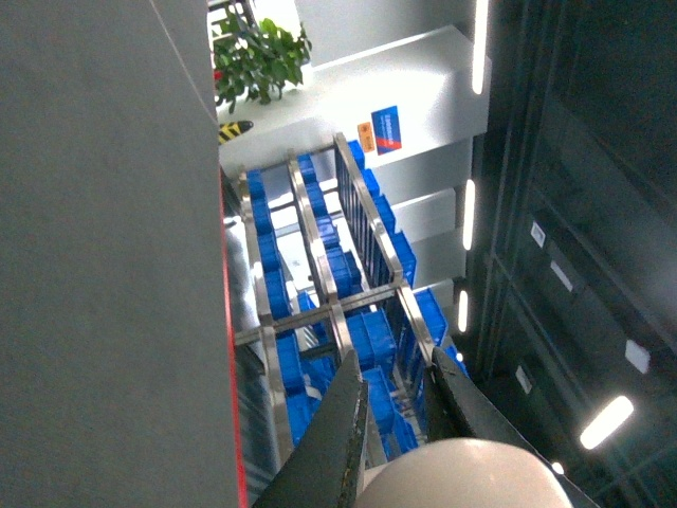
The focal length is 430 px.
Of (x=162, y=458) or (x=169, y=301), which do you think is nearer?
(x=162, y=458)

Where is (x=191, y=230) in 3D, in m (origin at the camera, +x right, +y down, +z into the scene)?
(-0.301, -0.065, 0.807)

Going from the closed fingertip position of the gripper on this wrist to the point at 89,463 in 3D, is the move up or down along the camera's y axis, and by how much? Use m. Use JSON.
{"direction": "down", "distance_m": 0.148}

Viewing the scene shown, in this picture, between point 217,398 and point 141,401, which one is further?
point 217,398

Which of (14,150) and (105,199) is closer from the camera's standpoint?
(14,150)

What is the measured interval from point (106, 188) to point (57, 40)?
17.6 centimetres

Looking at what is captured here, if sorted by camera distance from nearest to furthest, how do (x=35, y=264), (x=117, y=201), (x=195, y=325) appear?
(x=35, y=264) → (x=117, y=201) → (x=195, y=325)

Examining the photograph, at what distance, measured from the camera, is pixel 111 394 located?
1.358ft

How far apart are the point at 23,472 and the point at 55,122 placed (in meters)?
0.343

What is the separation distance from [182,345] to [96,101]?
1.152 feet

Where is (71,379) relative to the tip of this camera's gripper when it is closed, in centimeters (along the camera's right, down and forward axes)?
(-25.0, 7.7, 26.3)

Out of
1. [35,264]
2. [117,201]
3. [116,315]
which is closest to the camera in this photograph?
[35,264]

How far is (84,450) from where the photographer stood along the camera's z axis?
1.165 ft

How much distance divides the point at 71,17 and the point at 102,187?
0.765ft

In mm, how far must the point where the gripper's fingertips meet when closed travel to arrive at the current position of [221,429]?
659

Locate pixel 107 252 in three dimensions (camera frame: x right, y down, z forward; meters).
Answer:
(-0.276, -0.013, 0.480)

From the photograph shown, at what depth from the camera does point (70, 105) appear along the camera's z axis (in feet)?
1.580

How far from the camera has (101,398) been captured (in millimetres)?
398

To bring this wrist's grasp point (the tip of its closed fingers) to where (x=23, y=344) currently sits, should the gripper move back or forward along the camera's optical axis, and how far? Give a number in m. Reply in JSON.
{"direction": "forward", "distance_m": 0.221}

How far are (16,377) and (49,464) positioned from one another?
71 mm

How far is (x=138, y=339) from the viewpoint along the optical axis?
49.4cm

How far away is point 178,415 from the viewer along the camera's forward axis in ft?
1.782

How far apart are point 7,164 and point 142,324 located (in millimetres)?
227

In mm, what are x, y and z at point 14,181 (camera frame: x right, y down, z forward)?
(-287, -71, 359)

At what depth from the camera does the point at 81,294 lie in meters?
0.411

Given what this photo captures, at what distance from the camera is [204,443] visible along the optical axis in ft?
1.965

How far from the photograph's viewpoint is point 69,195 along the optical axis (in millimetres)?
436
